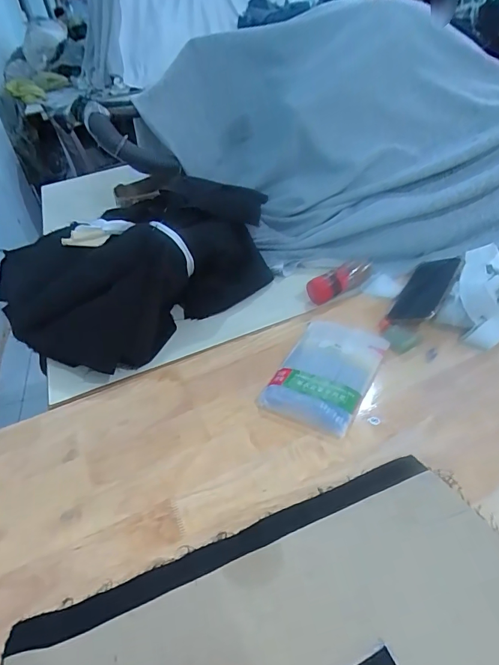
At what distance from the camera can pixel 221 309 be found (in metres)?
0.699

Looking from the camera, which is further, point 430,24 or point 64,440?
point 430,24

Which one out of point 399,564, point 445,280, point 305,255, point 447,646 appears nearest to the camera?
point 447,646

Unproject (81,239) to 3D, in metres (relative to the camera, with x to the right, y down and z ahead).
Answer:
(-0.296, -0.163, 0.746)

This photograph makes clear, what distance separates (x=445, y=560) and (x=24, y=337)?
0.659 meters

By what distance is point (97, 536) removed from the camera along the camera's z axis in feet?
1.368

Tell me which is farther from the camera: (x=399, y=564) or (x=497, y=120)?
(x=497, y=120)

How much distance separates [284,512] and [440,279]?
404 millimetres

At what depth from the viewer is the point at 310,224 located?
0.773 metres

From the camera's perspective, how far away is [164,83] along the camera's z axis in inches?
32.25

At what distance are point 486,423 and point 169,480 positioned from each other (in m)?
0.348

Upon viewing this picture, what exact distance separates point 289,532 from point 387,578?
0.282 ft

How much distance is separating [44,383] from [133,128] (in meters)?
1.205

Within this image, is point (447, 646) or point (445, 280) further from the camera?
point (445, 280)

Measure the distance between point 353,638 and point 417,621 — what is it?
49 mm

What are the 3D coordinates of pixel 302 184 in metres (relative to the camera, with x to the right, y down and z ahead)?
(0.099, -0.275, 0.786)

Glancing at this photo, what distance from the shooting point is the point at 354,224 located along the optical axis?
0.744 meters

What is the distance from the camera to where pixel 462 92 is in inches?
29.14

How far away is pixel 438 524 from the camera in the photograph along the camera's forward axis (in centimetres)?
36.6

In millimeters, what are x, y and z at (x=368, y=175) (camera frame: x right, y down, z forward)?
(210, -276, 743)

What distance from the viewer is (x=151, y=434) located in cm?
50.6

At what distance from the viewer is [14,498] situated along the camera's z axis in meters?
0.466

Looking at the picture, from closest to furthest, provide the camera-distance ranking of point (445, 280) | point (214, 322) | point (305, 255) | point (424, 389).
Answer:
point (424, 389)
point (445, 280)
point (214, 322)
point (305, 255)
